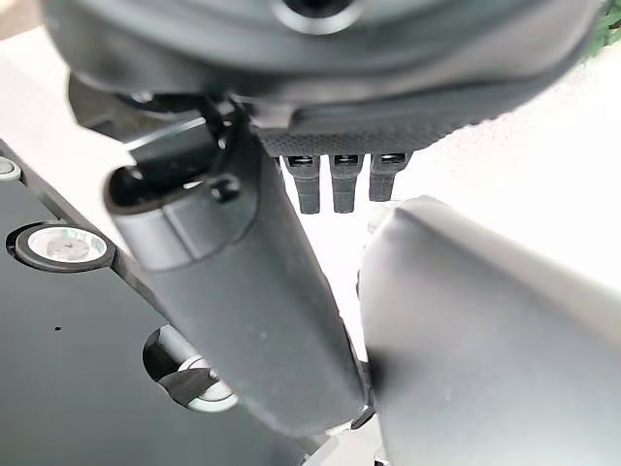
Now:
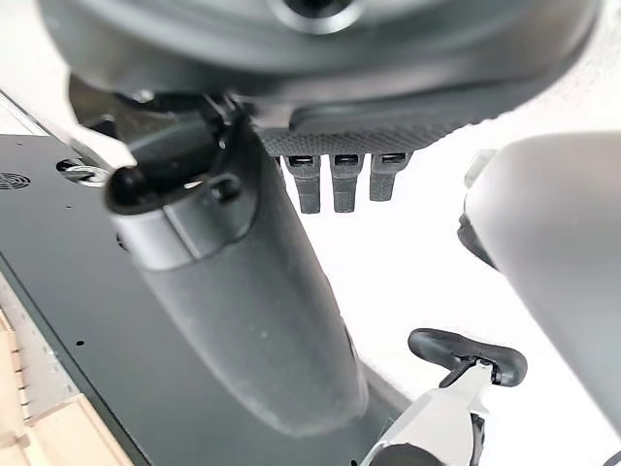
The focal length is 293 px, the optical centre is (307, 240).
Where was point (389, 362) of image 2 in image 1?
hidden
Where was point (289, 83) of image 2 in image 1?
on the gripper
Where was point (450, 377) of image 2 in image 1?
[367, 414]
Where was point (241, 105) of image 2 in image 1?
on the gripper
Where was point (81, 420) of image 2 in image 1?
out of view
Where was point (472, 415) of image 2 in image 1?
[379, 462]
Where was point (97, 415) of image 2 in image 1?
out of view
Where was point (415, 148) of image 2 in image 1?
on the gripper
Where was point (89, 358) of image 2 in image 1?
out of view
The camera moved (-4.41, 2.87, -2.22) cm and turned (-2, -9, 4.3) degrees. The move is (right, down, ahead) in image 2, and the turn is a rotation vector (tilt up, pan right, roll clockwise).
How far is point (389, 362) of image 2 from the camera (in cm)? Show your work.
Match in image 1: hidden, so can't triangulate
Depth by eye ≈ 58.9 cm
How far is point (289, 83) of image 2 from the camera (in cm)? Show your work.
Match in image 1: it moves with the camera, so can't triangulate
Depth by eye ≈ 4.9 cm
